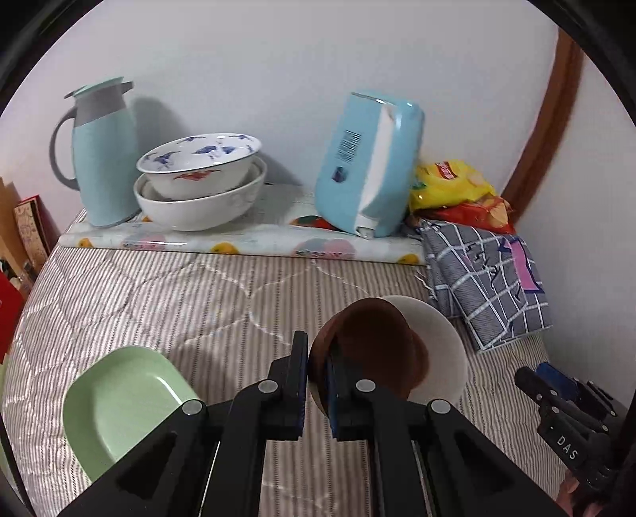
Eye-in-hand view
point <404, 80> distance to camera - 11.6 in
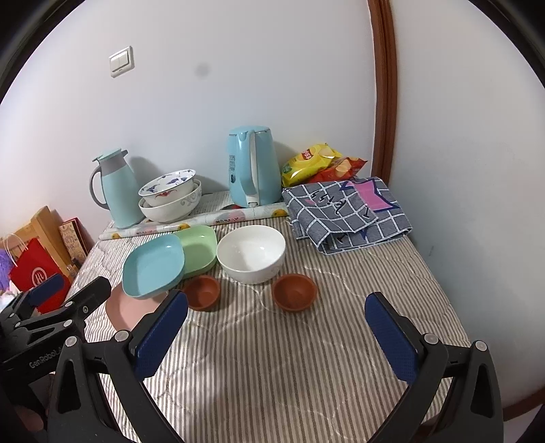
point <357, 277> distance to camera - 14.2 in
